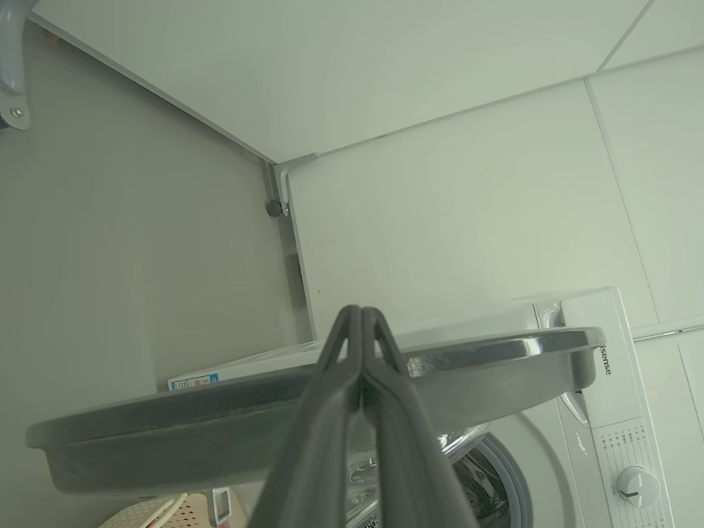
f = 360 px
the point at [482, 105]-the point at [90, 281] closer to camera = point at [90, 281]
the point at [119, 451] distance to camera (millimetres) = 131
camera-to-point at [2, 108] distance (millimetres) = 518
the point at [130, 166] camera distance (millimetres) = 780
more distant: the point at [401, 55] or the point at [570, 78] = point at [570, 78]
